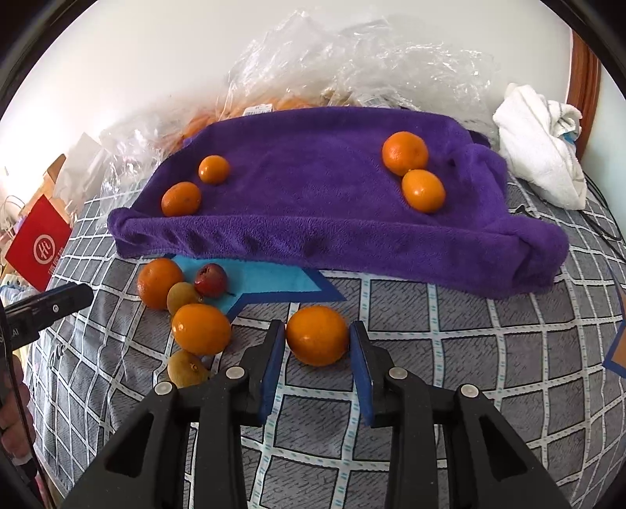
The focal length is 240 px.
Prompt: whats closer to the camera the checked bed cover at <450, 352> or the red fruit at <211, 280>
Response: The checked bed cover.

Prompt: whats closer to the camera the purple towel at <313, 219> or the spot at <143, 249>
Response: The purple towel at <313, 219>.

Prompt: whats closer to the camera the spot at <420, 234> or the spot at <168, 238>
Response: The spot at <420, 234>.

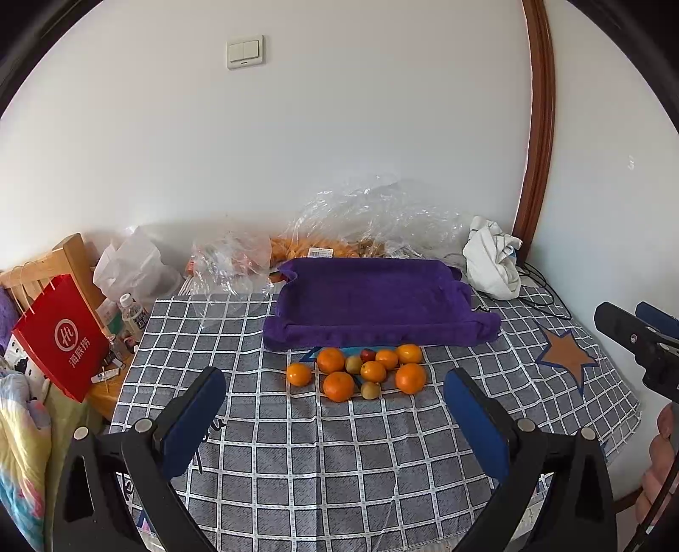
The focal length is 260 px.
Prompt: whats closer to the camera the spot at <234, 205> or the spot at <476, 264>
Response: The spot at <476, 264>.

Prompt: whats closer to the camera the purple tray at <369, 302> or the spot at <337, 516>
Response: The spot at <337, 516>.

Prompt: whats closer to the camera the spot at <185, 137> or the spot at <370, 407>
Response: The spot at <370, 407>.

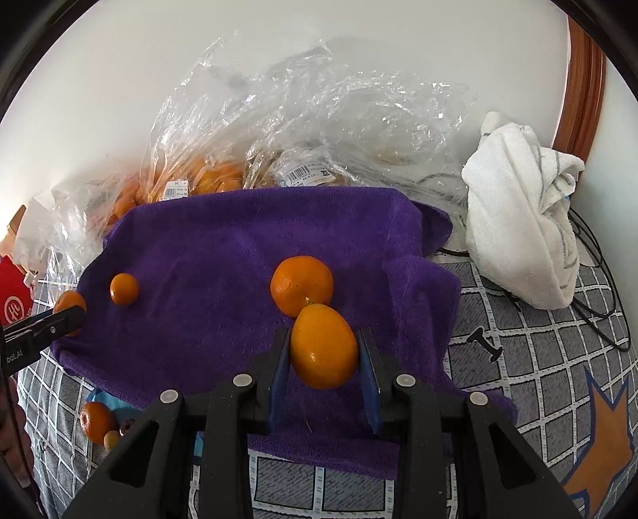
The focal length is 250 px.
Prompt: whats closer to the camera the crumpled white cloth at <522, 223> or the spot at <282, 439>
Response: The spot at <282, 439>.

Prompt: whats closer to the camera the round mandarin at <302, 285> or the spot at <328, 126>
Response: The round mandarin at <302, 285>.

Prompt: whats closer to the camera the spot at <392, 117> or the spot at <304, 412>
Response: The spot at <304, 412>.

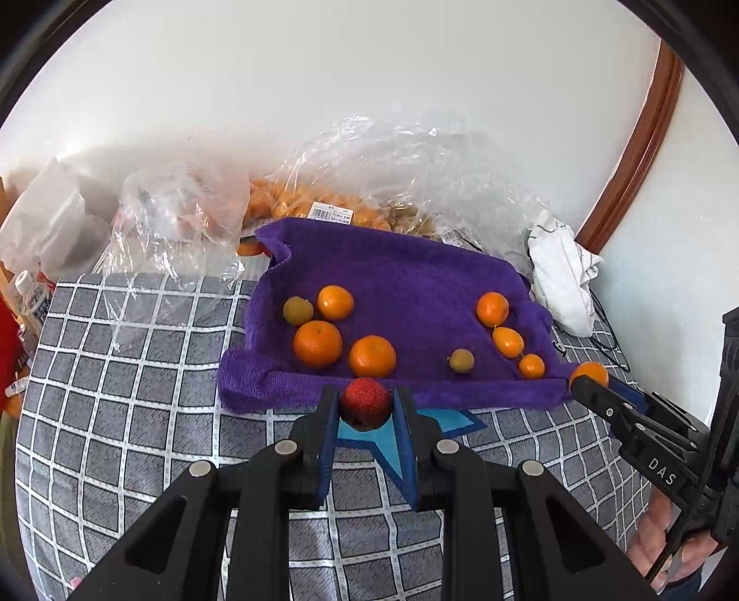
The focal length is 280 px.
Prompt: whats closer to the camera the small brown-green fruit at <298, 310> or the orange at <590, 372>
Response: The orange.

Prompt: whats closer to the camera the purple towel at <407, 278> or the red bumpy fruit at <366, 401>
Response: The red bumpy fruit.

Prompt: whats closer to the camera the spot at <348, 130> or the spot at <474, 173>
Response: The spot at <348, 130>.

